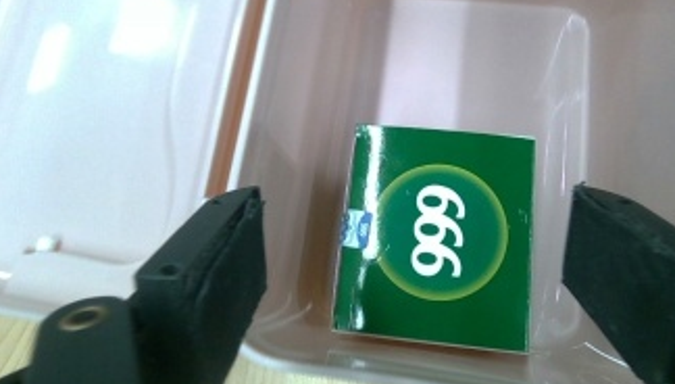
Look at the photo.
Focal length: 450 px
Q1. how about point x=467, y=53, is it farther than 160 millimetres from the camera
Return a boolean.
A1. true

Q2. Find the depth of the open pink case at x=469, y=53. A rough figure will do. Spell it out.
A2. two hundred eighty-five millimetres

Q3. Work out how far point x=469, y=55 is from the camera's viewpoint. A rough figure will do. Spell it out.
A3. two hundred eighty-five millimetres

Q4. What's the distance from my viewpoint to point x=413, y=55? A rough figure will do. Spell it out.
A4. two hundred eighty-eight millimetres

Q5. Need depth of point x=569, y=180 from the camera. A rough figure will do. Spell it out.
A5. two hundred sixty-five millimetres

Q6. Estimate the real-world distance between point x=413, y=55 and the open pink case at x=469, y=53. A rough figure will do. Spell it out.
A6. thirty-six millimetres

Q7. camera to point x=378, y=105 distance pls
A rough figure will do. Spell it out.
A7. two hundred eighty millimetres

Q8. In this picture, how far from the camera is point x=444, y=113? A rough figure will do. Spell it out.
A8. two hundred seventy-six millimetres

